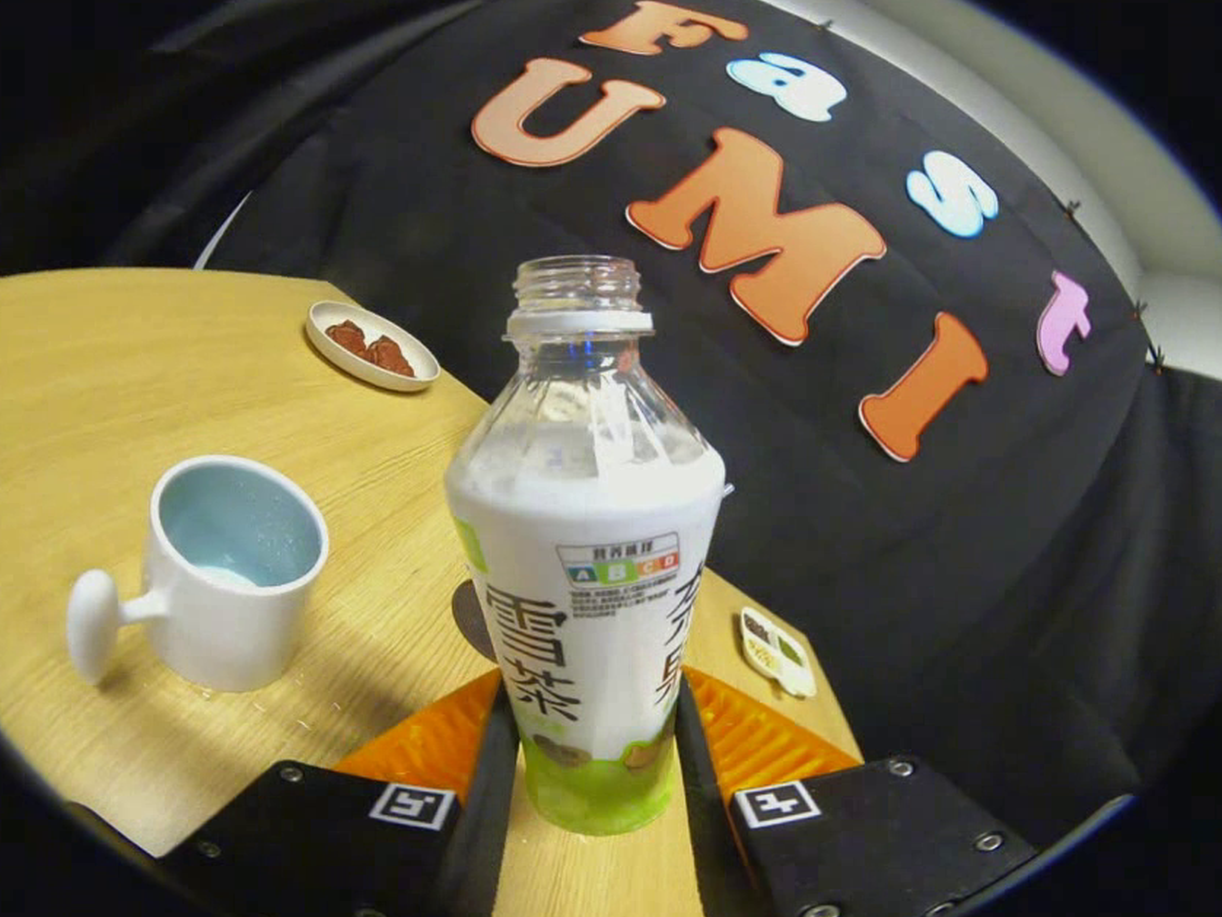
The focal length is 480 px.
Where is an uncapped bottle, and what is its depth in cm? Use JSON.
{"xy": [585, 562], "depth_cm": 8.1}
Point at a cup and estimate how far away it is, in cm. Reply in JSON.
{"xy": [228, 567], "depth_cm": 19.4}
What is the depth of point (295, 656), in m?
0.196
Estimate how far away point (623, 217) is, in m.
0.651
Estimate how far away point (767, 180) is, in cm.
59.6
